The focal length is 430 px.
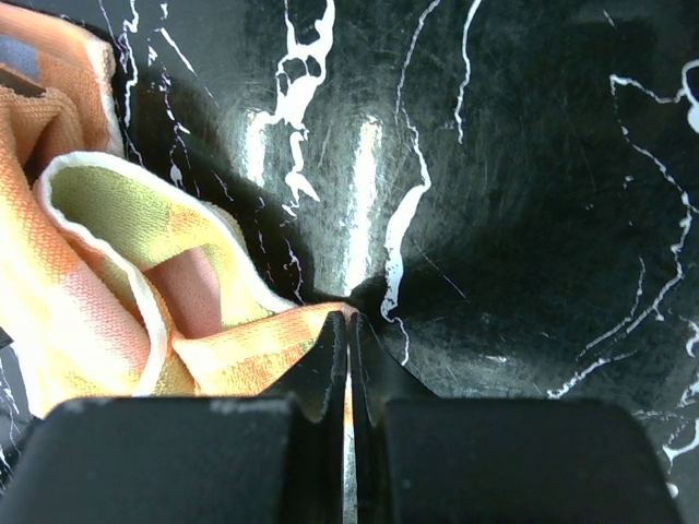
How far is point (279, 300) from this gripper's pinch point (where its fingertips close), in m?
0.03

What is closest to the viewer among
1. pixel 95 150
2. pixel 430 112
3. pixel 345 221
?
pixel 430 112

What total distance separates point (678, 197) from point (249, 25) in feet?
0.41

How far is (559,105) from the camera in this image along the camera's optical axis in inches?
3.97

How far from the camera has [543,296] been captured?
0.12m

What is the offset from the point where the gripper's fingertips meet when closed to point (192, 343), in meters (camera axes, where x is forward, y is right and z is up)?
(0.000, -0.055, -0.007)

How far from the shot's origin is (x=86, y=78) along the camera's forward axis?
15.8 cm

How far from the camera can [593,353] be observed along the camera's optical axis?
12.0 cm

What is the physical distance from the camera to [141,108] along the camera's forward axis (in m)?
0.16

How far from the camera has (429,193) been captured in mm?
123

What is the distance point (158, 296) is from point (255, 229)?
42mm

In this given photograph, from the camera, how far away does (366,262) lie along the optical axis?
14.2cm

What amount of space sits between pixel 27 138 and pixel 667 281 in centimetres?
20.4

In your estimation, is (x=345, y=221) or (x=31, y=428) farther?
(x=31, y=428)

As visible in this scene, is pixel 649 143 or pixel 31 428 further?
pixel 31 428

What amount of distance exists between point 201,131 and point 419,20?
85 mm

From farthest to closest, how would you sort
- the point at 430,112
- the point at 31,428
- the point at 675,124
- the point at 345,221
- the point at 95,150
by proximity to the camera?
1. the point at 31,428
2. the point at 95,150
3. the point at 345,221
4. the point at 430,112
5. the point at 675,124

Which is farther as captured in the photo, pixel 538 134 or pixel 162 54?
pixel 162 54

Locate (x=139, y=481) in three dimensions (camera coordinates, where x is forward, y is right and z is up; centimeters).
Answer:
(3.0, -1.5, -1.5)

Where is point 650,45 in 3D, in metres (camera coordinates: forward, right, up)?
(0.090, 0.063, 0.047)

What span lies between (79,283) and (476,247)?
0.13 metres

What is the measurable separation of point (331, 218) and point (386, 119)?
3.7 centimetres

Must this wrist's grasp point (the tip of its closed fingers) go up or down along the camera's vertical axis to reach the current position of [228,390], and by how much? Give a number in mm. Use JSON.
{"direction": "down", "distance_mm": 25}

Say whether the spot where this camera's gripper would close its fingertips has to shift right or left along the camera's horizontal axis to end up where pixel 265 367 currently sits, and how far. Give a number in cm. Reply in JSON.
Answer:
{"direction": "left", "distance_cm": 2.9}

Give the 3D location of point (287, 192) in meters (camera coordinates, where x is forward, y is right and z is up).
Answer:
(0.145, -0.022, 0.025)

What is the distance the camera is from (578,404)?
1.33 inches

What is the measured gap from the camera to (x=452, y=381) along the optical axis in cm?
14.5
